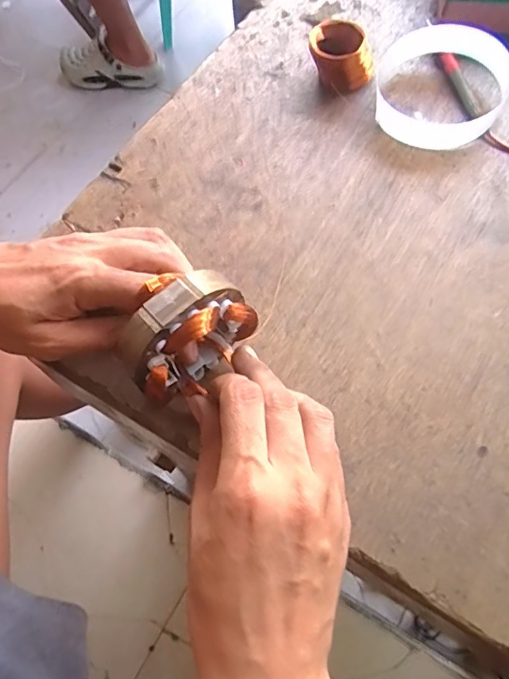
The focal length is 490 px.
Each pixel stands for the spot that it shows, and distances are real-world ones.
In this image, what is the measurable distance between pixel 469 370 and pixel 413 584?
0.124 m

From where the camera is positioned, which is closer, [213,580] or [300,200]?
[213,580]

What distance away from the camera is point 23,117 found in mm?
1401

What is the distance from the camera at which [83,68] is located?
4.383 ft

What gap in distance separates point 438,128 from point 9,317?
0.309 meters

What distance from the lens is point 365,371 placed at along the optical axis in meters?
0.299

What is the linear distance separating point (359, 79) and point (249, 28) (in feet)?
0.400

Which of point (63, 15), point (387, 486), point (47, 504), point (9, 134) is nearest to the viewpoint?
point (387, 486)

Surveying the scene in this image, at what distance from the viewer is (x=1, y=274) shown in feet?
0.887

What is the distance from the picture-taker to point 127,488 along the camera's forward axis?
75.5cm

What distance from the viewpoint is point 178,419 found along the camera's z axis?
291mm

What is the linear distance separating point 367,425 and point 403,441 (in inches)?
0.85

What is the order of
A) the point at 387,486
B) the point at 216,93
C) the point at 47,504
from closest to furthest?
the point at 387,486, the point at 216,93, the point at 47,504

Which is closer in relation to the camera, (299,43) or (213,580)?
(213,580)

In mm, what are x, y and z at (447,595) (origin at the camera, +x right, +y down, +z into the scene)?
(96, 127, 247)

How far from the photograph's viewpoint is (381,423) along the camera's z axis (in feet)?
0.935

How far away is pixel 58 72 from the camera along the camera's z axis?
4.457 ft

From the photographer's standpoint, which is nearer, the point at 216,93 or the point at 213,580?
the point at 213,580

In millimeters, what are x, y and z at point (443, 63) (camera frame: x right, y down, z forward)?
(152, -222, 391)

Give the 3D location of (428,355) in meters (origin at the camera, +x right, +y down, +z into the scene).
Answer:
(0.106, 0.010, 0.300)

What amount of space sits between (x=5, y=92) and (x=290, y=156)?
138.1cm

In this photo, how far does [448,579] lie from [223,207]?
268 millimetres

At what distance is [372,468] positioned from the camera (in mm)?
275
